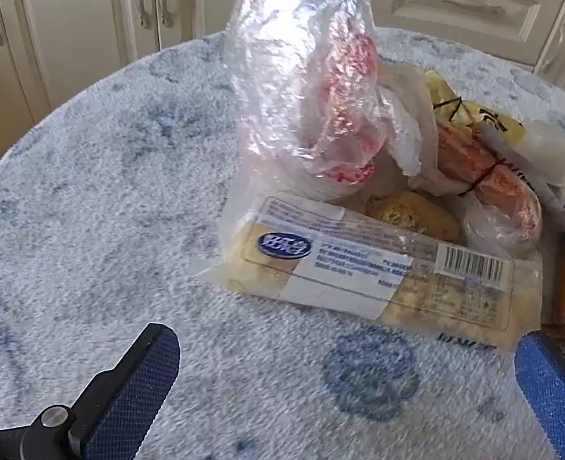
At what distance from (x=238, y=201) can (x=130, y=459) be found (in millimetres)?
140

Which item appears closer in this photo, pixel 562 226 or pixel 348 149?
pixel 348 149

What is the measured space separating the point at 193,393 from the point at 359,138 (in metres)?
0.11

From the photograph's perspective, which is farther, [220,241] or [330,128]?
[220,241]

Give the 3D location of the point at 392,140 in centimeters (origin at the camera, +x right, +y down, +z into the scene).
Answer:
(3.8, -3.1, 13.5)

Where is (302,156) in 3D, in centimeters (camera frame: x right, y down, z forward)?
(0.7, -2.7, 14.7)

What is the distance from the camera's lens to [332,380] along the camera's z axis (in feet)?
0.48

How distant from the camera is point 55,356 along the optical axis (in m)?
0.15

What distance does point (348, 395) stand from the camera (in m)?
0.14

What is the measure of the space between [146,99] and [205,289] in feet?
0.49

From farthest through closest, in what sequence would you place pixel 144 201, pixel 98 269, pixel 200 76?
pixel 200 76 > pixel 144 201 > pixel 98 269

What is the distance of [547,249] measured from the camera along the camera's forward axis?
17.9 cm

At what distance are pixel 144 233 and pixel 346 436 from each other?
126 mm

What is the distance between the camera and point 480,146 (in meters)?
0.17

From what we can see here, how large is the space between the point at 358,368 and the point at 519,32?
786mm

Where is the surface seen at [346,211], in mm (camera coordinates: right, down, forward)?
(25, -7, 161)

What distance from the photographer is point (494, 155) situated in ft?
0.54

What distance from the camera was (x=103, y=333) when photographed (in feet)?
0.51

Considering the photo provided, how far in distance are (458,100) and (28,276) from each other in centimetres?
24.2

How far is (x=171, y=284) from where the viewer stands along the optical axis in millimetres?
171

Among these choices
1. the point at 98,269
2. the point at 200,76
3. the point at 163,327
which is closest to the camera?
the point at 163,327

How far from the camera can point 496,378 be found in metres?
0.14
